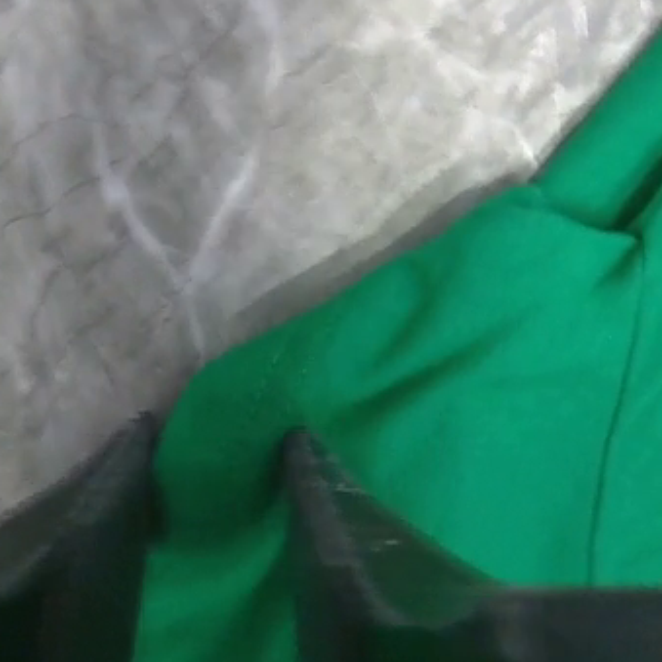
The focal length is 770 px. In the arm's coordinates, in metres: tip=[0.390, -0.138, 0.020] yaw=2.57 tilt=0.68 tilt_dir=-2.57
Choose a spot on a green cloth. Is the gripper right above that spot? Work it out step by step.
Green cloth: at (618, 373)
Spot straight below the gripper: (213, 432)
Error right in the picture: about 0.095 m
Error up in the picture: about 0.005 m
Picture right, in the arm's axes = (cos(yaw), sin(yaw)) = (cos(2.57), sin(2.57)) = (-0.841, 0.541)
Picture up, in the arm's axes = (-sin(yaw), cos(yaw)) = (-0.541, -0.841)
Move = error right * picture right + error up * picture up = 0.095 * (-0.841, 0.541) + 0.005 * (-0.541, -0.841) = (-0.083, 0.047) m
New position = tip + move = (0.390, -0.138) + (-0.083, 0.047) = (0.307, -0.091) m
Distance to move = sqrt((-0.083)^2 + 0.047^2) = 0.095 m
Lined up (within 0.02 m)? 0.095 >= 0.02, so no
